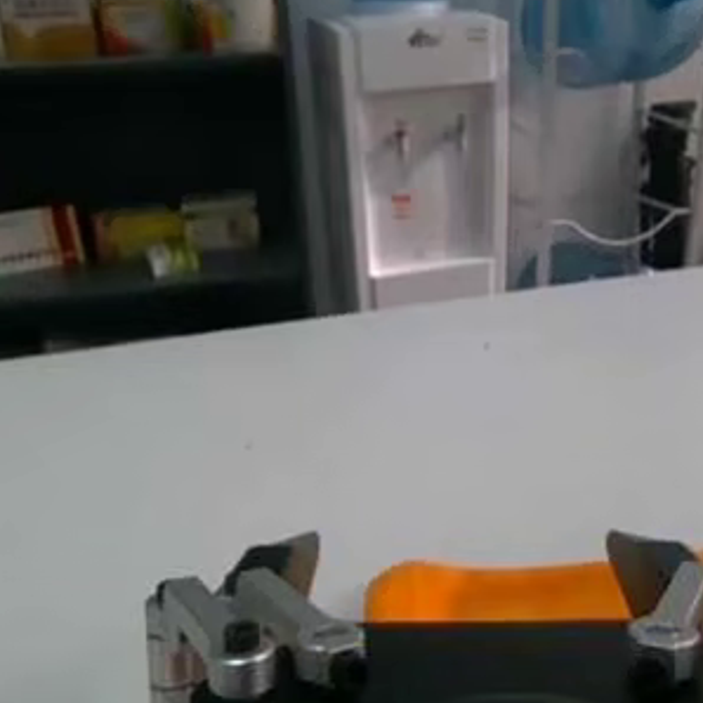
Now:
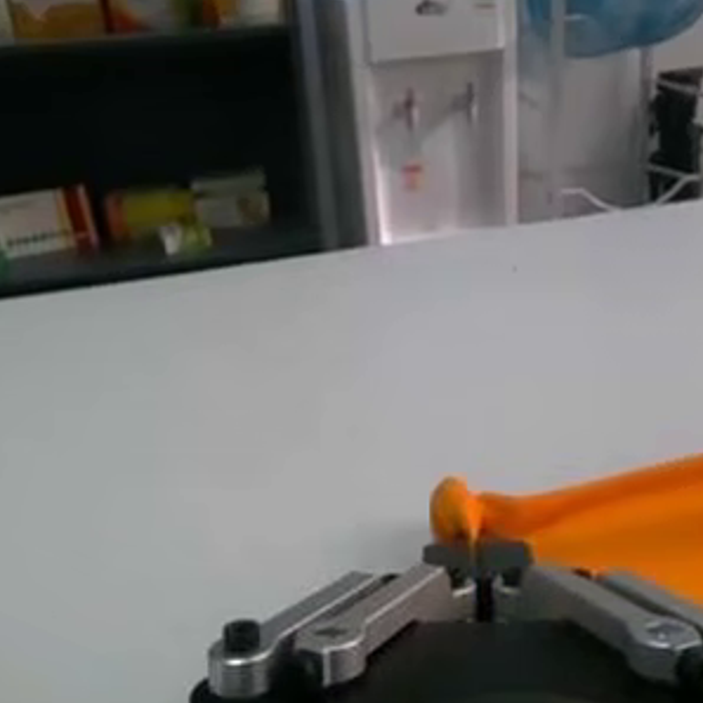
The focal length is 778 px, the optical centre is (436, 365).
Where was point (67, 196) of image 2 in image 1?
[55, 216]
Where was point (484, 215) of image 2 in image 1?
[473, 246]
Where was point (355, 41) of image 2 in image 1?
[347, 71]
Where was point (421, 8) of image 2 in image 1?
[413, 39]
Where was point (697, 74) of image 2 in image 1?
[688, 107]
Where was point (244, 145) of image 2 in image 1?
[235, 167]
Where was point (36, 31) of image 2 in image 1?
[28, 52]
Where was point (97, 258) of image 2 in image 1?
[84, 278]
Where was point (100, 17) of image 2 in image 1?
[93, 39]
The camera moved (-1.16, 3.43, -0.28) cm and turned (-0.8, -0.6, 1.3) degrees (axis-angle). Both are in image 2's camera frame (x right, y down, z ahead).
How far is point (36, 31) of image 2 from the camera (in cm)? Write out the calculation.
Same point in image 1: (28, 52)
Lens distortion: small
With the camera's turn undone = (28, 52) rotated by (0.8, 0.6, -1.3) degrees = (29, 50)
Disparity in y = 50 − 31 = 19 px
Pixels from centre = 50 − 365 = -315 px
Depth = (focal length × move down − pixels from centre × move ahead) ÷ disparity = (778 × 3.43 − (-315) × (-0.28)) ÷ 19 = (2668.54 − 88.2) ÷ 19 = 2580.34 ÷ 19 = 135.8 cm
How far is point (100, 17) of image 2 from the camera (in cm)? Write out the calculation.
Same point in image 1: (93, 39)
Lens distortion: small
With the camera's turn undone = (93, 39) rotated by (0.8, 0.6, -1.3) degrees = (93, 36)
Disparity in y = 36 − 17 = 19 px
Pixels from centre = 36 − 365 = -329 px
Depth = (focal length × move down − pixels from centre × move ahead) ÷ disparity = (778 × 3.43 − (-329) × (-0.28)) ÷ 19 = (2668.54 − 92.12) ÷ 19 = 2576.42 ÷ 19 = 135.6 cm
